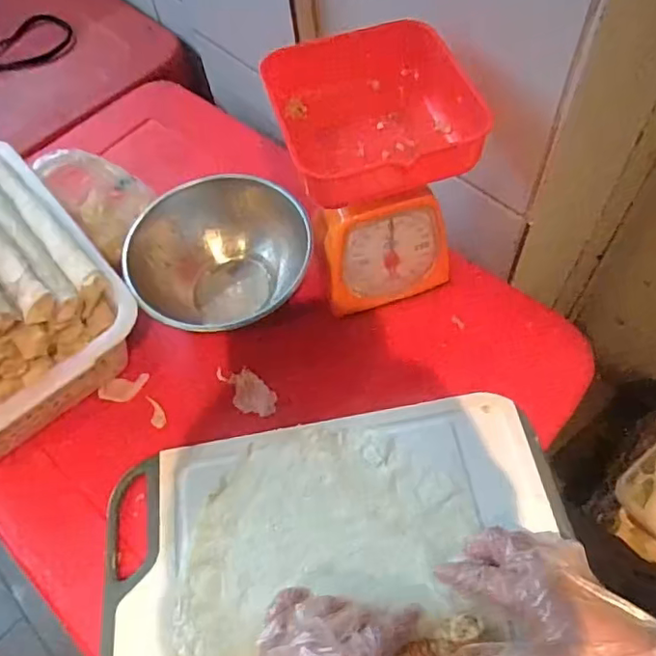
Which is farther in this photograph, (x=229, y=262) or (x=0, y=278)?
(x=229, y=262)

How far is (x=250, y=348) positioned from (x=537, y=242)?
0.547 meters

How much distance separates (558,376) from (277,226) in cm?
30.5

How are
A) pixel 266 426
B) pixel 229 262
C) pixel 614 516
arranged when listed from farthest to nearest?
pixel 614 516
pixel 229 262
pixel 266 426

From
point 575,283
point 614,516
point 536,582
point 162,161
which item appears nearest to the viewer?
point 536,582

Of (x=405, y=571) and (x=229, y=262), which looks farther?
(x=229, y=262)

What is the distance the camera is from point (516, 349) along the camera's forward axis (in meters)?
0.529

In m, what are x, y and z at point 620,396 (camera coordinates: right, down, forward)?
(0.528, 0.124, 1.014)

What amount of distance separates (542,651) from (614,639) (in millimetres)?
43

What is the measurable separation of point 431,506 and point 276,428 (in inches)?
5.83

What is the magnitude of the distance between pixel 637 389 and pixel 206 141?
820 millimetres

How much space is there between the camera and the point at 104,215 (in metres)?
0.593

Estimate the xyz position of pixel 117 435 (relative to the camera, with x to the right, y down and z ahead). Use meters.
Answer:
(-0.187, 0.096, 0.518)

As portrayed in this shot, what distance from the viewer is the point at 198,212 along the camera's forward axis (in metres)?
0.579

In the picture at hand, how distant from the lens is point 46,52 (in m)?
0.856

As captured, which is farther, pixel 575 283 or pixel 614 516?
pixel 575 283

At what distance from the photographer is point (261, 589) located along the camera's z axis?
43.5 centimetres

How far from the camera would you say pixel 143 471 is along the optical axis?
1.629 feet

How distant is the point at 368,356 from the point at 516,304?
0.154 meters

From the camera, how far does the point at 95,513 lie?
48.6 cm

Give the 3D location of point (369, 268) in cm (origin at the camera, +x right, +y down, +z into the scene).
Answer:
(3.9, -5.5, 52.8)

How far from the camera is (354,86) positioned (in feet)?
1.630

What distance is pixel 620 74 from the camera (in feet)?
2.102
